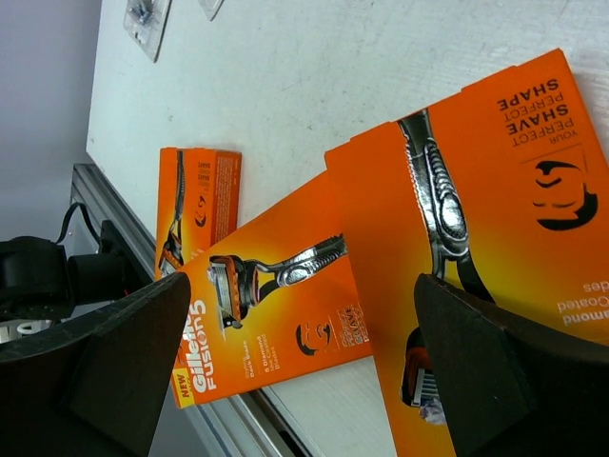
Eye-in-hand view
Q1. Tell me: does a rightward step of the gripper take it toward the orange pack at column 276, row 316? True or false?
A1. False.

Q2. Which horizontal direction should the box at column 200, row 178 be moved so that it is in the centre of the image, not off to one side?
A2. Right.

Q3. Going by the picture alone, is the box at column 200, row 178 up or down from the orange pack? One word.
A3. Up.

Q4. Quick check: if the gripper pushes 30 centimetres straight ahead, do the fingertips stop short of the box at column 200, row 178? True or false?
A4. False.

